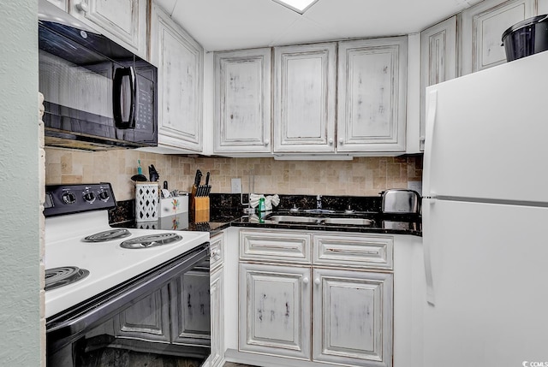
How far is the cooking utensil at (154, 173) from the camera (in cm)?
199.9
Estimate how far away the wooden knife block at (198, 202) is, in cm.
225.2
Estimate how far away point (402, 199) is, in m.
2.057
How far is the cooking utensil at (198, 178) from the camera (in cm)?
241.0
